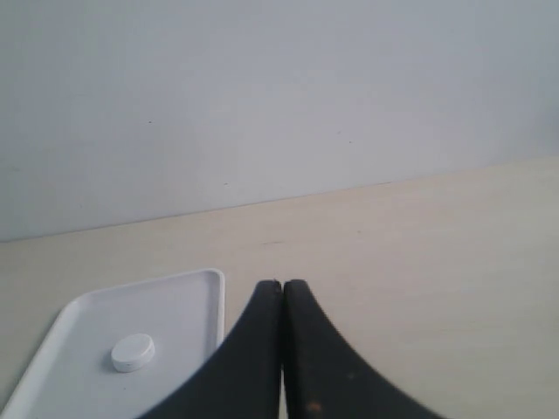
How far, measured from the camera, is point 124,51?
2.014 ft

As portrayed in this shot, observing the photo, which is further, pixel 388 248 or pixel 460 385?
pixel 388 248

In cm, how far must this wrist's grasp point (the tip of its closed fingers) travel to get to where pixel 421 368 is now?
29.7

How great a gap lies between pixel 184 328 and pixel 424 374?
0.242 meters

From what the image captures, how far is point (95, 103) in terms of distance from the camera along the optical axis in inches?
25.56

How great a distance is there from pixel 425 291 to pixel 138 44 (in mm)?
495

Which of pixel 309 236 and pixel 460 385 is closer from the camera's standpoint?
pixel 460 385

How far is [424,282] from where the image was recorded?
0.468m

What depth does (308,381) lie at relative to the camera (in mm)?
71

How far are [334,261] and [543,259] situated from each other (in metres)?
0.228

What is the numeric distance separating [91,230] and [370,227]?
47.4cm

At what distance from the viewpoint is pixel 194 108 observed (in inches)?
25.78

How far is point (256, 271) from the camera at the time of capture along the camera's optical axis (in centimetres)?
53.7

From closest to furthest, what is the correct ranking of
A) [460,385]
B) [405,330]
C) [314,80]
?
[460,385] < [405,330] < [314,80]

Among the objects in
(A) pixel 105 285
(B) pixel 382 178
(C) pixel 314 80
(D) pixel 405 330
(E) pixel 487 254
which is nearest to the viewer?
(D) pixel 405 330

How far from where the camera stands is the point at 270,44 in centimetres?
61.2

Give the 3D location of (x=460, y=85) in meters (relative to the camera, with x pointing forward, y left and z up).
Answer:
(0.643, -0.270, 0.158)

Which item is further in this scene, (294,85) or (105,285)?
(294,85)

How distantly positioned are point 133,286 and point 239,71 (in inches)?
13.08

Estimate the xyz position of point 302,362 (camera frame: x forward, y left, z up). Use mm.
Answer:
(78, -4, -31)

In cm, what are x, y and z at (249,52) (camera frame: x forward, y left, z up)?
(61.7, 4.1, 20.0)

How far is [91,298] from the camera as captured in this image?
536 mm

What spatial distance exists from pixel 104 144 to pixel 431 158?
1.705 feet

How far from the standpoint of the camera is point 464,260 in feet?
1.619

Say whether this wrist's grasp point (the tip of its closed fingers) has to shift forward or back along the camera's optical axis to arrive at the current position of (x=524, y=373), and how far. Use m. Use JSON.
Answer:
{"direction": "forward", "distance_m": 0.228}

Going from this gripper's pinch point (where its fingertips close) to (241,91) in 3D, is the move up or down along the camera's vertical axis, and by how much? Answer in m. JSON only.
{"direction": "up", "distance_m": 0.185}

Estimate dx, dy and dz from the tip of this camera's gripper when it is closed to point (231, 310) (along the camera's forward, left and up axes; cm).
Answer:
(35.6, 5.4, -9.6)
